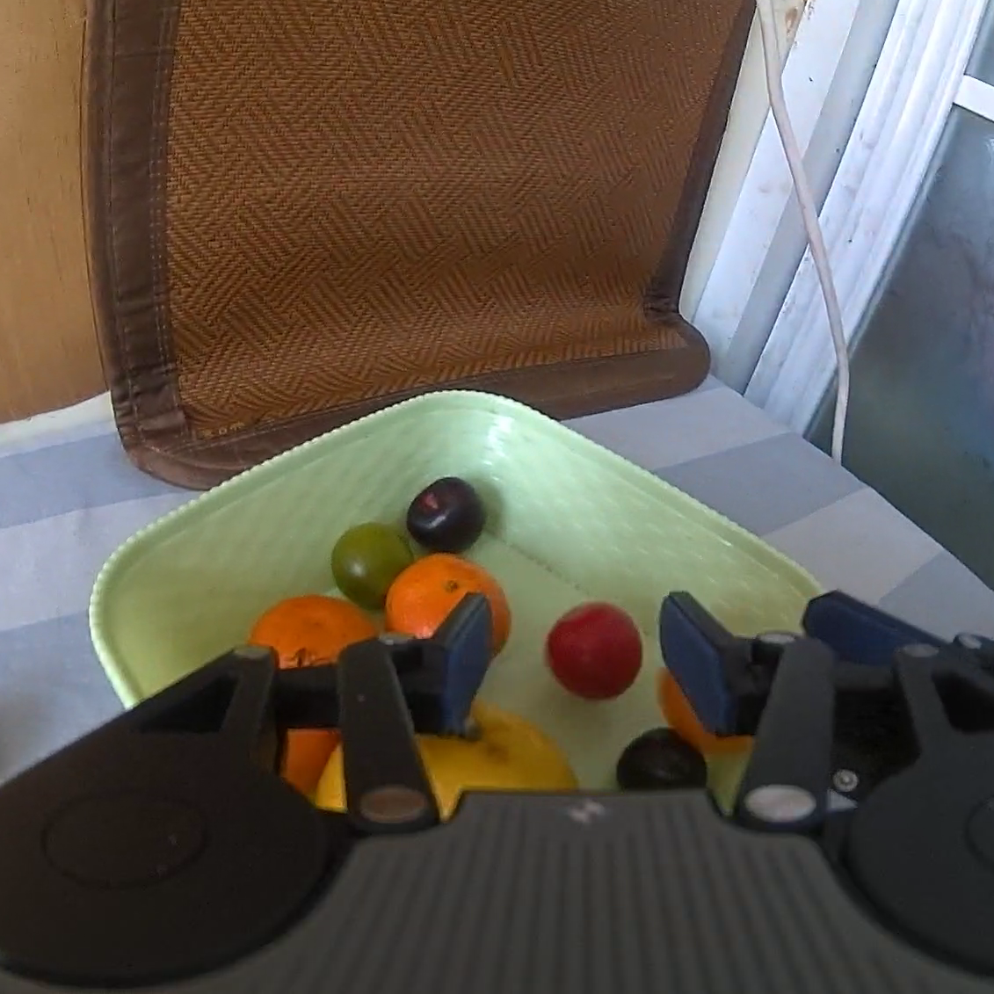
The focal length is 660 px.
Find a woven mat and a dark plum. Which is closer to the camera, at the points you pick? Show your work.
Woven mat: at (412, 142), depth ≈ 28.2 cm
Dark plum: at (443, 511), depth ≈ 22.8 cm
Comparison: 22.8 < 28.2
Answer: dark plum
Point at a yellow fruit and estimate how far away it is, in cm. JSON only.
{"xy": [512, 752], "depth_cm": 12.4}
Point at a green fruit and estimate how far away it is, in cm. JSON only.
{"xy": [366, 564], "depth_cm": 20.2}
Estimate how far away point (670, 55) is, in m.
0.338
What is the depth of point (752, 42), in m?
0.381
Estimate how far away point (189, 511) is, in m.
0.164
